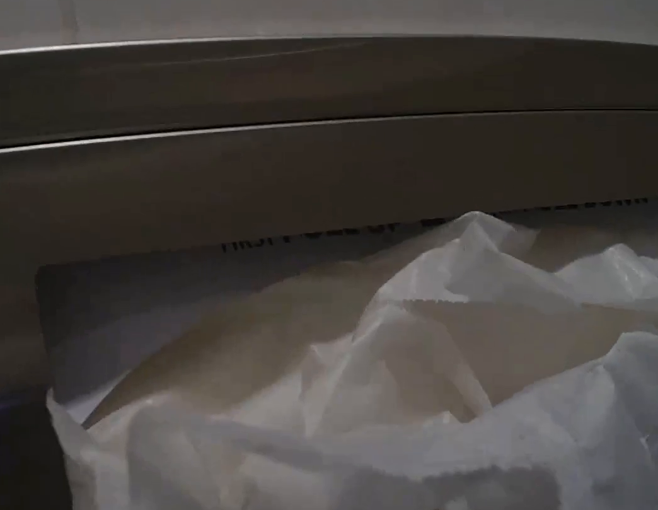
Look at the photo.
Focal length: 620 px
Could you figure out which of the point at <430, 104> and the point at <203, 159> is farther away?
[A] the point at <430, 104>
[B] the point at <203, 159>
[A] the point at <430, 104>

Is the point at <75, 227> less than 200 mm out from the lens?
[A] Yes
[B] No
[A] Yes

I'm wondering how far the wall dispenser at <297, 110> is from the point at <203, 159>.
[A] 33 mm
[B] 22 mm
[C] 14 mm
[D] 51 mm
[A] 33 mm

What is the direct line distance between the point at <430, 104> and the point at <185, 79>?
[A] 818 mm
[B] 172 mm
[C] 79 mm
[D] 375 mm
[C] 79 mm

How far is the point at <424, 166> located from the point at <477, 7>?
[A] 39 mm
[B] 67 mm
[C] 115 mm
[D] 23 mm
[B] 67 mm

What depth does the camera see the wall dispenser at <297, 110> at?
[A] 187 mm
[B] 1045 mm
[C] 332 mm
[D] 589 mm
[A] 187 mm

